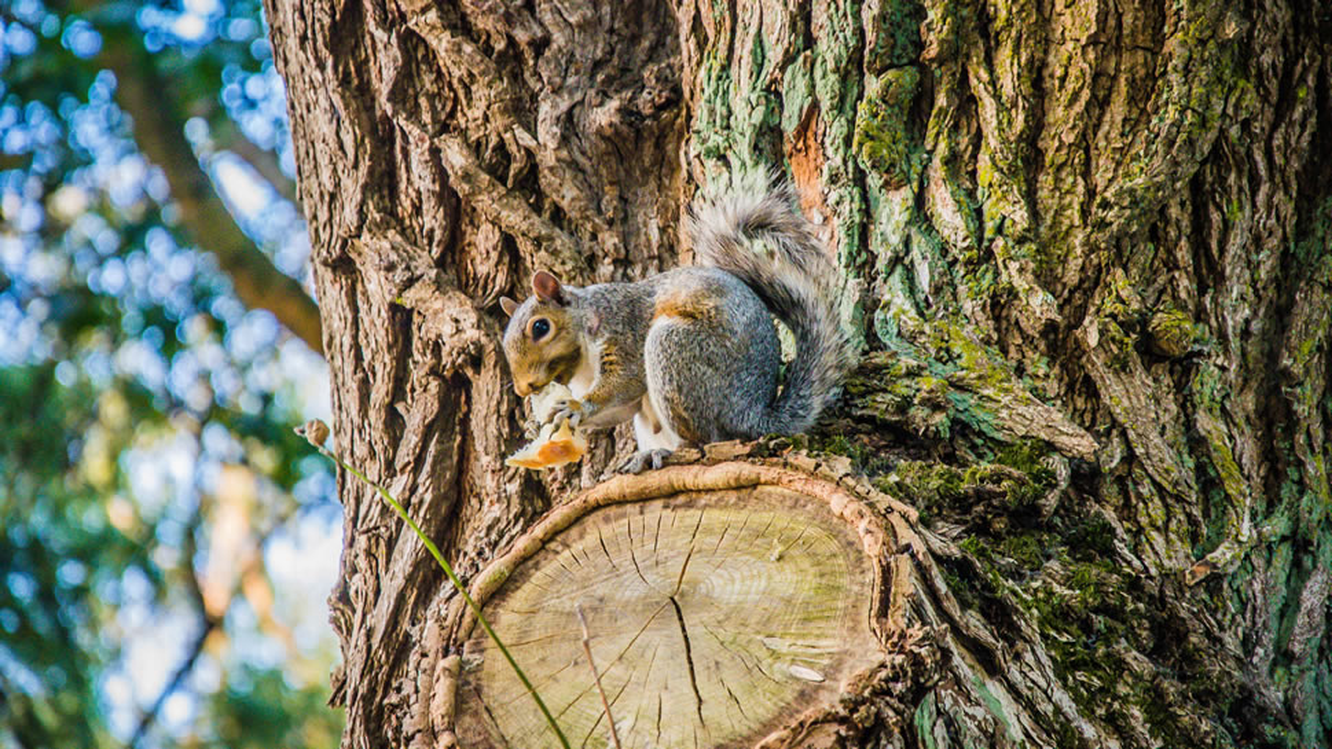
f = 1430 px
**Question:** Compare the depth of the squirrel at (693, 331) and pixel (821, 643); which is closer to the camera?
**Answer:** Pixel (821, 643) is in front.

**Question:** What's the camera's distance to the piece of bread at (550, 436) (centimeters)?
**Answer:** Maybe 87.9 cm.

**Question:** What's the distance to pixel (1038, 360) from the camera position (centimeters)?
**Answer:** 83.6 cm or so.

